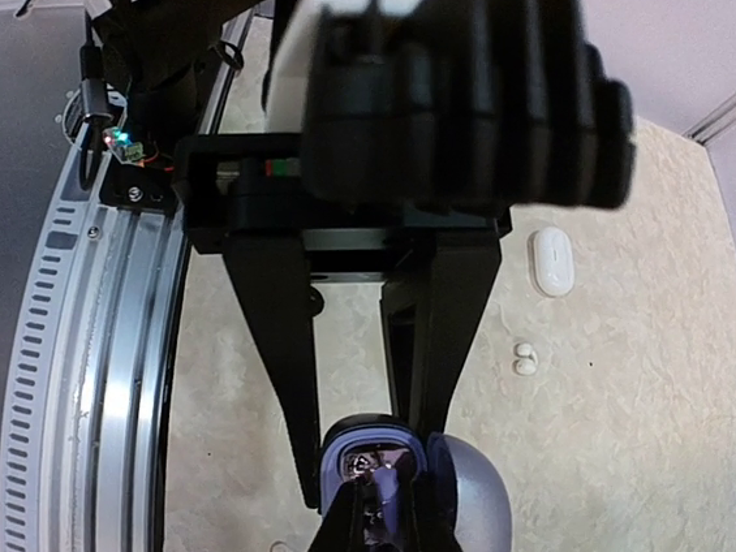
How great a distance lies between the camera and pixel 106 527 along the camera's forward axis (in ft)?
0.809

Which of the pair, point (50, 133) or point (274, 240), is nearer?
point (274, 240)

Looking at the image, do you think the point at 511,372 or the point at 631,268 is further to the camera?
the point at 631,268

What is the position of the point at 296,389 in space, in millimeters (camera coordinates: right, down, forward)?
(-19, 29, 111)

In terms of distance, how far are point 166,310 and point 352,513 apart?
27.8 cm

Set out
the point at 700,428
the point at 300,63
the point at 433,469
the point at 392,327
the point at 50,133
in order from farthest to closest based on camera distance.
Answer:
the point at 700,428
the point at 50,133
the point at 392,327
the point at 433,469
the point at 300,63

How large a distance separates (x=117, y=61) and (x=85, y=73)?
2.3 centimetres

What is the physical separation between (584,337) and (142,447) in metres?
0.388

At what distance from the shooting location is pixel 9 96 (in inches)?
12.87

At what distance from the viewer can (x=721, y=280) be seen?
47.0cm

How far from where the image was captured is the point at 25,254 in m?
0.292

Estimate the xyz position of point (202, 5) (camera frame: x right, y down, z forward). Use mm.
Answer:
(-70, -113, 154)

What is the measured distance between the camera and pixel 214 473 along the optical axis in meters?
0.281

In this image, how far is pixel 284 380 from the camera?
0.111m

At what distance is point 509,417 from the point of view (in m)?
0.344

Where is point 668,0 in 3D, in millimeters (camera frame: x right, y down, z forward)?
(371, -340, 387)

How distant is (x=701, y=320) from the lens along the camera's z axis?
0.437m

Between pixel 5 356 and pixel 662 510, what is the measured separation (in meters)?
0.619

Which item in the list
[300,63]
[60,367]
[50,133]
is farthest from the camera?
[50,133]

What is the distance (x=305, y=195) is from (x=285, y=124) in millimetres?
19

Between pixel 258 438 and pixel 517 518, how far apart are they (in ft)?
0.722

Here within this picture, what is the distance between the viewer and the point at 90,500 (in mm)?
250

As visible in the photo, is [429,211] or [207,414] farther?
[207,414]
